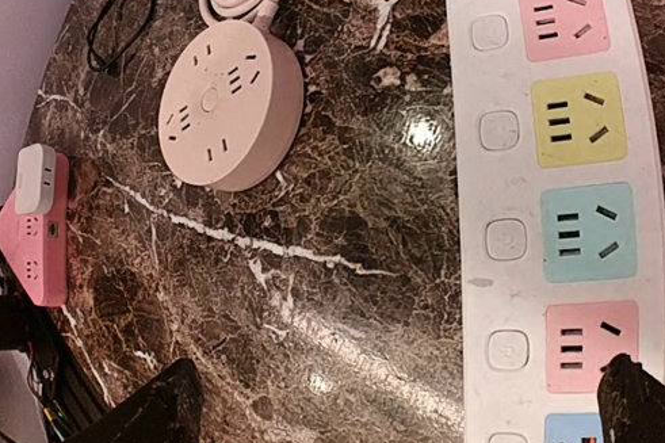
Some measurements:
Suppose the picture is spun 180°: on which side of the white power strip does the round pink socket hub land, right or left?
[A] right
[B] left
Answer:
[A]
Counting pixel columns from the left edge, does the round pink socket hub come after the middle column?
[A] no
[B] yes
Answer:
[A]
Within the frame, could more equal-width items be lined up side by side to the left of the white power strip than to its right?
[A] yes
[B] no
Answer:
[A]
